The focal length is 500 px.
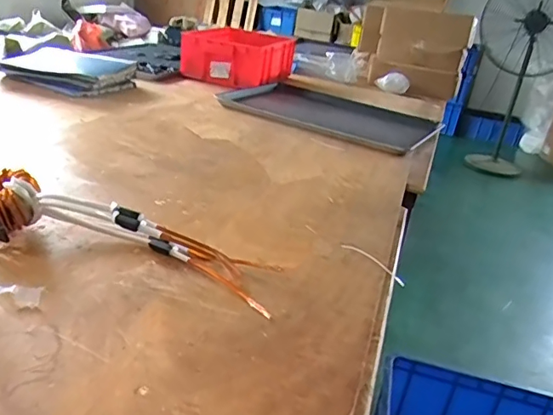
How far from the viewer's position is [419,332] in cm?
170.6

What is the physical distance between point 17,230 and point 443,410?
111.3 cm

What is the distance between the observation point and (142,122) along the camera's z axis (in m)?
1.161

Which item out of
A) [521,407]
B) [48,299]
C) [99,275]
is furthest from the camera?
[521,407]

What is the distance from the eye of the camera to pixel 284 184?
0.934 m

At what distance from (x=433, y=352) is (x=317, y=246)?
117.1 cm

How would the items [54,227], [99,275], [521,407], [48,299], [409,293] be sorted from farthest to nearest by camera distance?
[409,293]
[521,407]
[54,227]
[99,275]
[48,299]

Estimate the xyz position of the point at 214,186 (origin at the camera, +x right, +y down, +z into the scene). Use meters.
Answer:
(-0.113, -0.038, 0.906)

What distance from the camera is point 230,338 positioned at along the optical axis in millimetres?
539

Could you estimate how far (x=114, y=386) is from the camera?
457mm

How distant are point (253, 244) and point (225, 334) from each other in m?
0.203

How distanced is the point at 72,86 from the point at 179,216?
0.742 m

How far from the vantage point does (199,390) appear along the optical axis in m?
0.467

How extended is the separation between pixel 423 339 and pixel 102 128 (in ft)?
4.110

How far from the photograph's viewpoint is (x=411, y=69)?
6.774 ft

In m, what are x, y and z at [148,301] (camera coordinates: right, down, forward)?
(-0.149, 0.110, 0.579)

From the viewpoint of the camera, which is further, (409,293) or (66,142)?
(409,293)

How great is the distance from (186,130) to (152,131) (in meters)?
0.083

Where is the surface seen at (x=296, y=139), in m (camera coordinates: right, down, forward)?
(0.049, -0.167, 1.223)

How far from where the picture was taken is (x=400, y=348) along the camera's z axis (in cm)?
172.3

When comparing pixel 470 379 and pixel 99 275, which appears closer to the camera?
pixel 99 275

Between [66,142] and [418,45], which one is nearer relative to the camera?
[66,142]

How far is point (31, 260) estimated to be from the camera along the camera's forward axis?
24.50 inches
